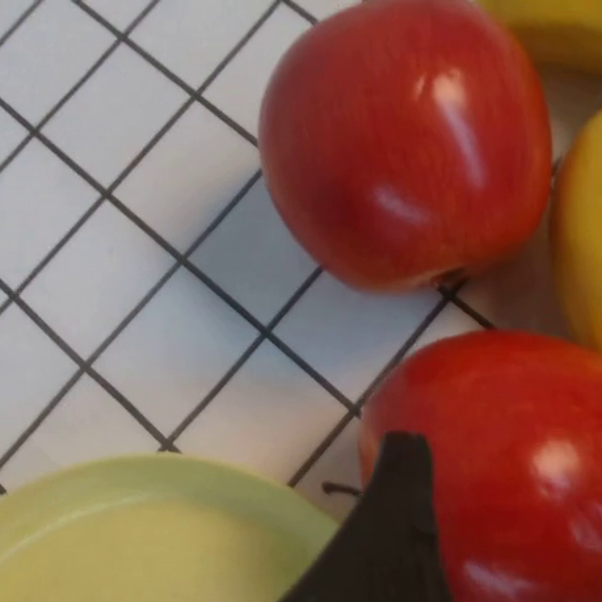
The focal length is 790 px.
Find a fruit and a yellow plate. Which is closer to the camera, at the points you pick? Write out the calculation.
Fruit: at (407, 137), depth ~ 19.5 cm
Yellow plate: at (147, 541), depth ~ 24.9 cm
Compare the depths: 19.5 < 24.9
Closer: fruit
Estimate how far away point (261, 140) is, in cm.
21.5
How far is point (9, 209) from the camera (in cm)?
29.3
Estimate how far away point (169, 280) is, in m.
0.28
